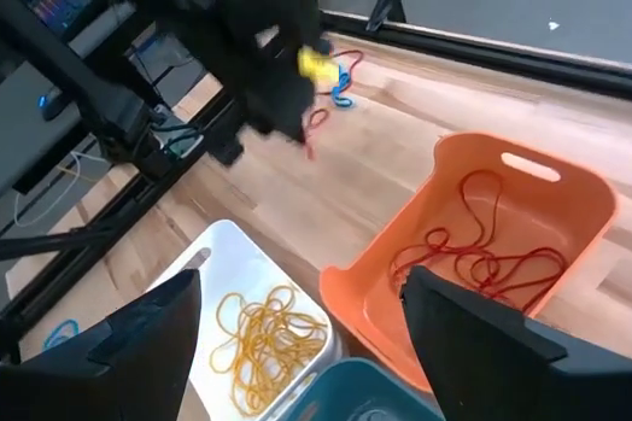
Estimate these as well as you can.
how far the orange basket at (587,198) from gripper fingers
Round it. 30 centimetres.
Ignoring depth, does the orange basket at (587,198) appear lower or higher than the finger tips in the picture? Higher.
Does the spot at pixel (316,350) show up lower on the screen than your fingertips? Yes.
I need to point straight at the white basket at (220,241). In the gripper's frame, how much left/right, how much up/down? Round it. 7 centimetres to the left, then 13 centimetres down.
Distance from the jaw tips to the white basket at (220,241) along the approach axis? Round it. 31 centimetres.
